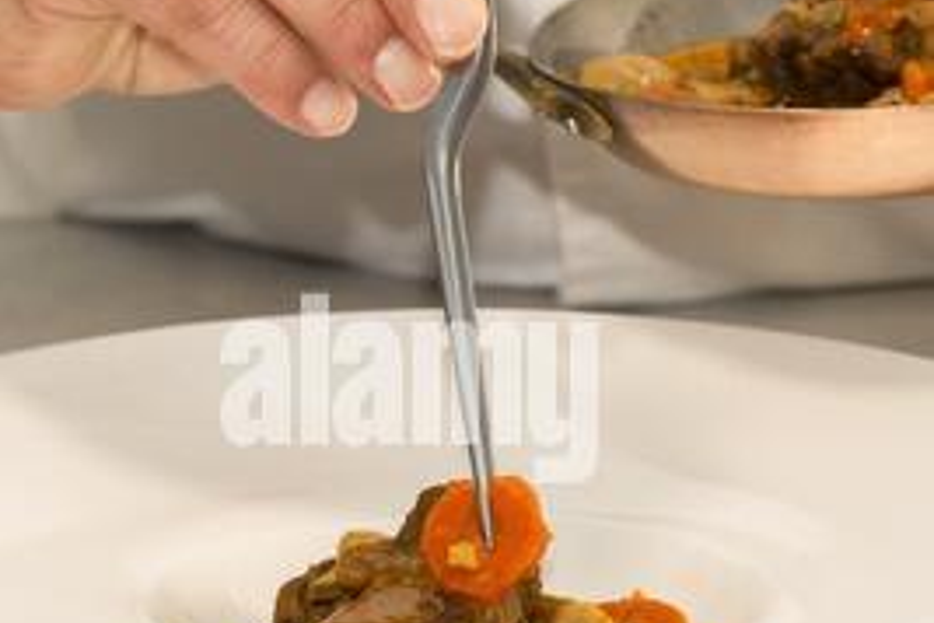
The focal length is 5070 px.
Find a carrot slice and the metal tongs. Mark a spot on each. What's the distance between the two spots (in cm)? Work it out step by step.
Carrot slice: pixel (470, 547), depth ≈ 116.0 cm
Metal tongs: pixel (449, 162), depth ≈ 115.7 cm
Gap across the image ≈ 8.8 cm
Depth gap = 116.0 − 115.7 = 0.3 cm
Straight-line distance = √(gap across the image² + depth gap²) = √(8.8² + 0.3²) = 8.8 cm
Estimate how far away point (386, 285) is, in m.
1.625
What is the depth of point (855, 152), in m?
1.270
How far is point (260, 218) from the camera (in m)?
1.662
